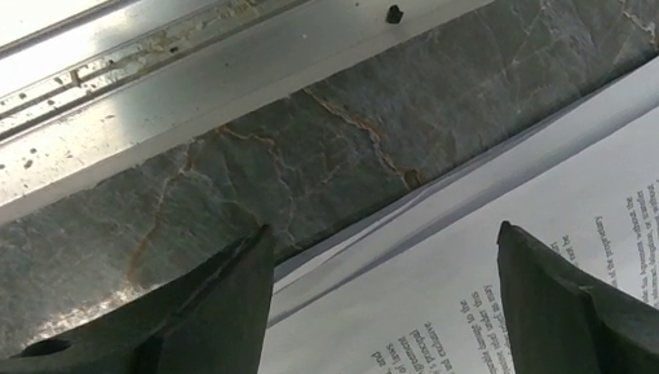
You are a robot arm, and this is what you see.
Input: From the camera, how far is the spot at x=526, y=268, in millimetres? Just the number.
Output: 112
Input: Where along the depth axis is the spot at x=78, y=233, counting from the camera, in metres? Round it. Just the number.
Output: 0.14
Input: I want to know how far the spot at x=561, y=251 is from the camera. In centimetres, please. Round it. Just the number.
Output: 18
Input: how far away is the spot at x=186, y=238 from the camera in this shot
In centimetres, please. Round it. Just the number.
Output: 15
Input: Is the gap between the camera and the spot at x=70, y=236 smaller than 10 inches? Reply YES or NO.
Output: YES.
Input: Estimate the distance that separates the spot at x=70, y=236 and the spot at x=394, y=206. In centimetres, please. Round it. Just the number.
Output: 8
